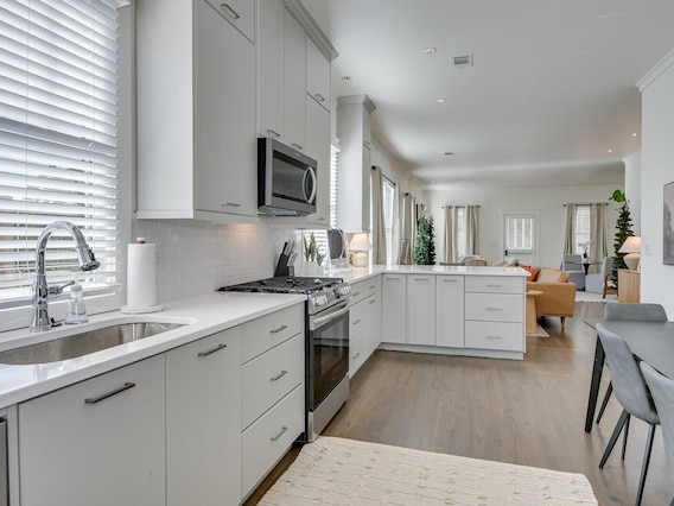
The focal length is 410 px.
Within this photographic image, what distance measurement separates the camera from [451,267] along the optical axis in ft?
16.0

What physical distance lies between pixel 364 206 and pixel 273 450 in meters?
3.32

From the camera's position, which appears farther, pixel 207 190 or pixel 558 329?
pixel 558 329

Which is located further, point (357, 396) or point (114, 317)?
point (357, 396)

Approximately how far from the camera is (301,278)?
10.3 ft

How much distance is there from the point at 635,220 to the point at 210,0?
8.36 m

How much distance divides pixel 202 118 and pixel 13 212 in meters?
0.83

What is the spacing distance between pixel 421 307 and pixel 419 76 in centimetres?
235

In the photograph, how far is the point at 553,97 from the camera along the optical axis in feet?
15.1

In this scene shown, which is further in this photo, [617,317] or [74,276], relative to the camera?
[617,317]

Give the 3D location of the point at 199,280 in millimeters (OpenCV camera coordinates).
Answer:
(-800, 163, 2423)

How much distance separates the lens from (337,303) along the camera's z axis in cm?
273

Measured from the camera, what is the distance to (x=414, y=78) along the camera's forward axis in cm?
415

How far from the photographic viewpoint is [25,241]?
1518mm

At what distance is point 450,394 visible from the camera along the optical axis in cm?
316

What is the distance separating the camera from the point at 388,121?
5.61m

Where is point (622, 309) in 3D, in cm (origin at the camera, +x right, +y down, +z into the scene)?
(179, 35, 250)

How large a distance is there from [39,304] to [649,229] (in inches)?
204

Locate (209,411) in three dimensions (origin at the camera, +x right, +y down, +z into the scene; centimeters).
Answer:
(-47, 58, 152)

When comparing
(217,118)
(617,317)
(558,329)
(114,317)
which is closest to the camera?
(114,317)

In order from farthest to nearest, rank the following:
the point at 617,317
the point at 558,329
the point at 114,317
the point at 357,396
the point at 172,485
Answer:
the point at 558,329, the point at 357,396, the point at 617,317, the point at 114,317, the point at 172,485

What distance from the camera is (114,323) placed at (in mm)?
1677

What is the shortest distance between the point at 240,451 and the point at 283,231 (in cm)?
205
